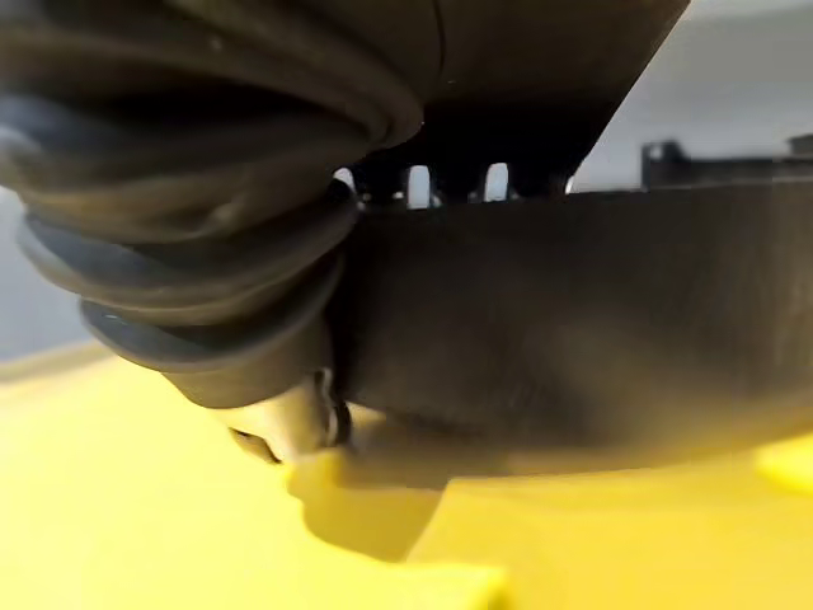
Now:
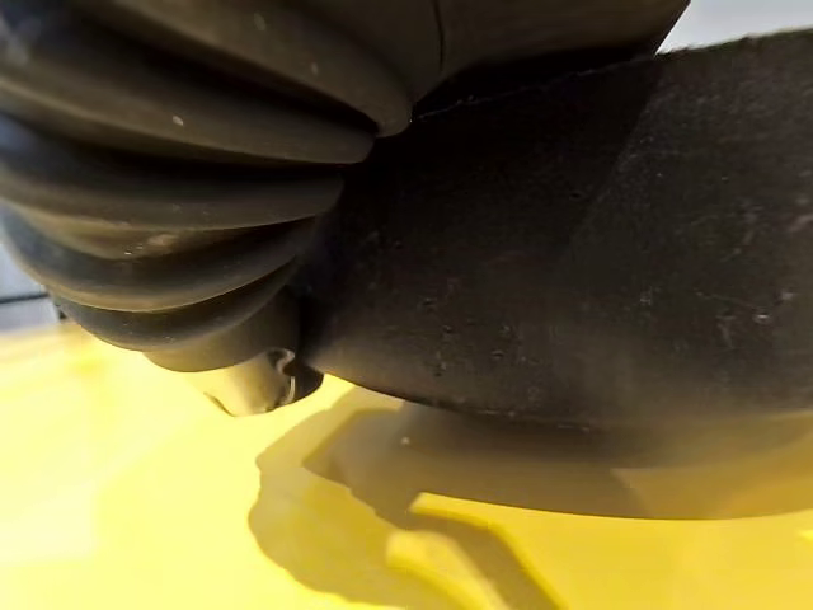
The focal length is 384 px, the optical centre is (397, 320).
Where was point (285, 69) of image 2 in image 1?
on the gripper
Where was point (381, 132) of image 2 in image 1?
on the gripper
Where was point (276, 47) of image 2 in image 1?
on the gripper
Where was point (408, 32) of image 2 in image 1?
on the gripper
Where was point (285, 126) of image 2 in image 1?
on the gripper
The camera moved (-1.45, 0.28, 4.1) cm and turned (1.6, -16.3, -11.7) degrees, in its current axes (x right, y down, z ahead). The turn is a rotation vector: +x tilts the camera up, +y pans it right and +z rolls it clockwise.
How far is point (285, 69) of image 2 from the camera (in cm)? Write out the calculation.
In image 1: it moves with the camera, so can't triangulate
Estimated depth ≈ 4.6 cm
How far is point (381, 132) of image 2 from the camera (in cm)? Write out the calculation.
In image 1: it moves with the camera, so can't triangulate
Estimated depth ≈ 6.5 cm
